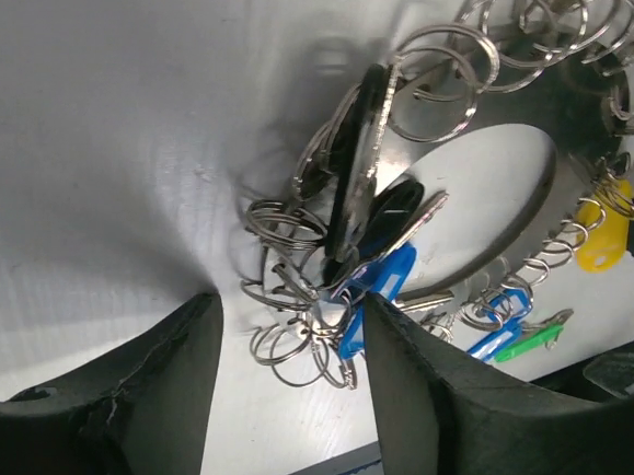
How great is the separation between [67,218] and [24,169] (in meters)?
0.02

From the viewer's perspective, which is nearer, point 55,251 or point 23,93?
point 23,93

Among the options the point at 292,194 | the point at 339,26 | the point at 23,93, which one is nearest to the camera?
the point at 23,93

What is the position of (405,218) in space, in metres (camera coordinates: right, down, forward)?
(0.029, -0.006, 0.160)

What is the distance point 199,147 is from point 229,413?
0.15m

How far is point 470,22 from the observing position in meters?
0.13

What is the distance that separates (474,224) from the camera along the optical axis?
0.20m

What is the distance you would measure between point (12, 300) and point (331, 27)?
109mm

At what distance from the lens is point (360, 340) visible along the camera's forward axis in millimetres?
185

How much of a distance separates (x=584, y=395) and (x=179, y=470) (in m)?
0.49

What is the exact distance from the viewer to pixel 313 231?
0.15m

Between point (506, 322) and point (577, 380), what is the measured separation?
258mm

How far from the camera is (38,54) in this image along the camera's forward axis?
88 mm

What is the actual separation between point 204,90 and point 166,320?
0.180ft

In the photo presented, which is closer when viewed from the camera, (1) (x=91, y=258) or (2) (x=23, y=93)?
(2) (x=23, y=93)

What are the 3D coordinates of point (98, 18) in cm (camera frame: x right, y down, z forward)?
(-4.2, -4.2, 8.9)

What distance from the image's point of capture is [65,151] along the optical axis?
10.3cm

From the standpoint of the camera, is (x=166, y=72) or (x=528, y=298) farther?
(x=528, y=298)

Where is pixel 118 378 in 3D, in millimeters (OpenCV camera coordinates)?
(-34, 24, 78)

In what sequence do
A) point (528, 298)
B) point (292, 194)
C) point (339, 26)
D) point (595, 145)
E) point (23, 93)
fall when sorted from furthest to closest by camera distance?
1. point (528, 298)
2. point (595, 145)
3. point (292, 194)
4. point (339, 26)
5. point (23, 93)

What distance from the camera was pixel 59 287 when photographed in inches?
5.05

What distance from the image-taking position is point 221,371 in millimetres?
193

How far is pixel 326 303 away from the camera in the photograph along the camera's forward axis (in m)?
0.17
